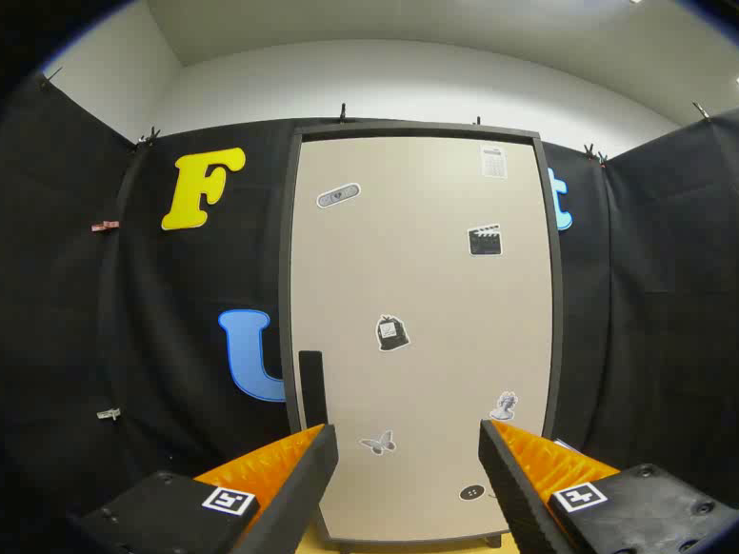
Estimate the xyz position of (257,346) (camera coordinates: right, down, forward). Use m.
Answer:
(-0.310, 0.210, 0.798)

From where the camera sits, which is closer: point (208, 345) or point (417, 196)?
point (417, 196)

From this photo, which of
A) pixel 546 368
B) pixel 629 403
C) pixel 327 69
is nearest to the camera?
pixel 546 368

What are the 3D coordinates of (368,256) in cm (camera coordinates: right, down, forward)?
(-0.2, -2.9, 37.8)

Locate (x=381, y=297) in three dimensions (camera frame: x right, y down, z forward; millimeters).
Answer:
(14, 28, 371)

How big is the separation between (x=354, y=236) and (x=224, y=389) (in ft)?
2.31

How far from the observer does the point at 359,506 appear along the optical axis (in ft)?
1.13

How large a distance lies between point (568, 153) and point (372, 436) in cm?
122.0

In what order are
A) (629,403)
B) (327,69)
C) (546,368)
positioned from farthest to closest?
1. (327,69)
2. (629,403)
3. (546,368)

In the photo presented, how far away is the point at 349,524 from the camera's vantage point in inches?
13.50

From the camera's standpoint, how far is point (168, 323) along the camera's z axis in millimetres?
788

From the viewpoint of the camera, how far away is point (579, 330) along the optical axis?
861mm

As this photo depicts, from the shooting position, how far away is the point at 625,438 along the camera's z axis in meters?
0.66

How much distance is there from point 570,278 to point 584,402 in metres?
0.53

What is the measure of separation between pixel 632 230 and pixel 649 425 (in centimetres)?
78.3

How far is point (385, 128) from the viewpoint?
393 millimetres

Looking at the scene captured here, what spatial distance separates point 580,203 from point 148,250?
1.46 meters

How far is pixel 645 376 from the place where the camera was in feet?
2.18

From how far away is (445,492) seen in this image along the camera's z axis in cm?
33.8

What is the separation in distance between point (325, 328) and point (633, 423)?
1.09 metres

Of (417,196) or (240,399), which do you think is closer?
(417,196)

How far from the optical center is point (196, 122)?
0.93 m

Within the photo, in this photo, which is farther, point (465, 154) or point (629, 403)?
point (629, 403)
